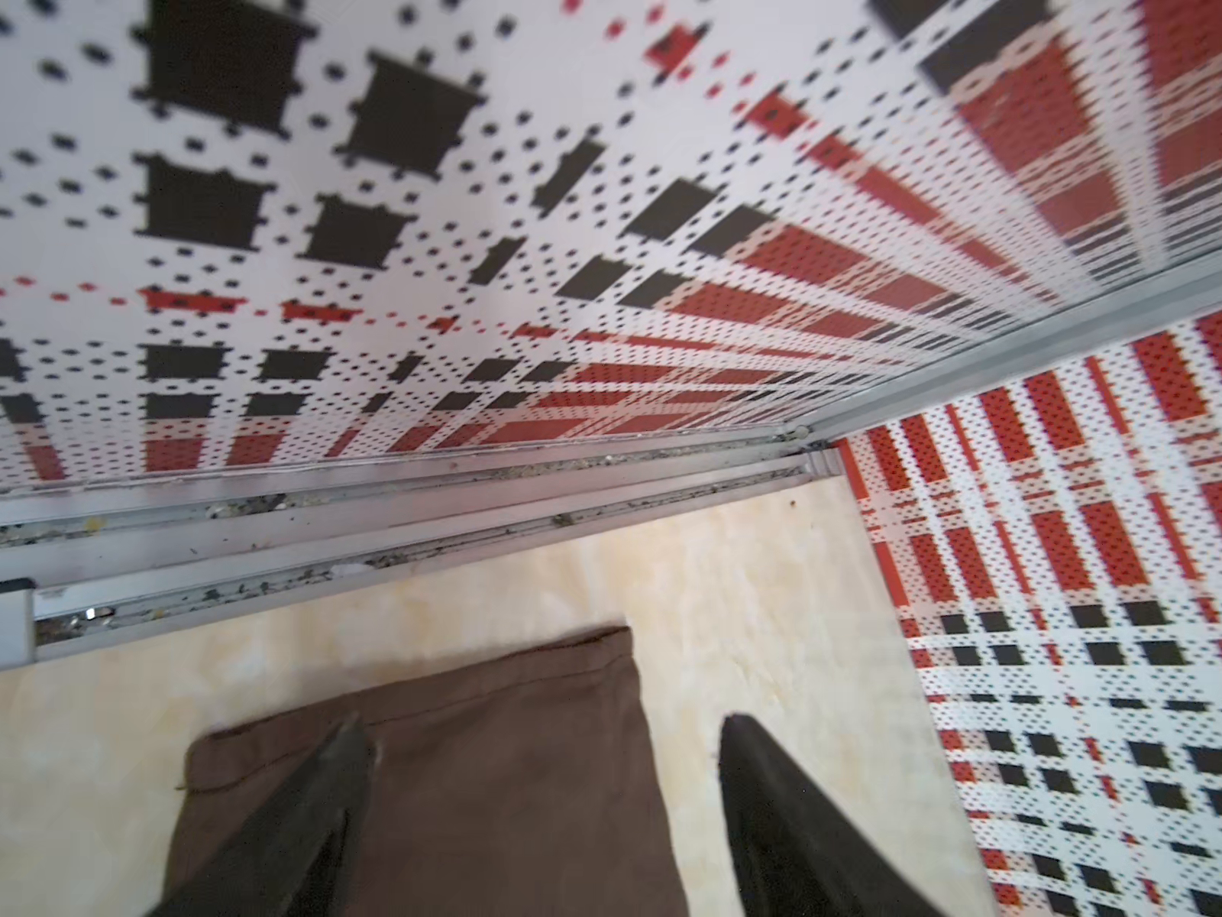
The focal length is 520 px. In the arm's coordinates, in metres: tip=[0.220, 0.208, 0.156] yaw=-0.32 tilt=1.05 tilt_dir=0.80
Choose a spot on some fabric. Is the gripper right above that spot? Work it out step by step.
Fabric: pixel (516, 816)
Going straight down, the gripper lands at: (319, 723)
Offset right in the picture ≈ 0.095 m
Offset up in the picture ≈ -0.038 m
Picture right, in the arm's axes = (cos(yaw), sin(yaw)) = (cos(-0.32), sin(-0.32)) = (0.949, -0.315)
Picture up, in the arm's axes = (-sin(yaw), cos(yaw)) = (0.315, 0.949)
Move = offset right * picture right + offset up * picture up = 0.095 * (0.949, -0.315) + (-0.038) * (0.315, 0.949) = (0.078, -0.066) m
Goal = tip + move = (0.220, 0.208) + (0.078, -0.066) = (0.298, 0.142) m
Distance to move = sqrt(0.078^2 + (-0.066)^2) = 0.102 m
Lined up (within 0.02 m)? 0.102 >= 0.02, so no
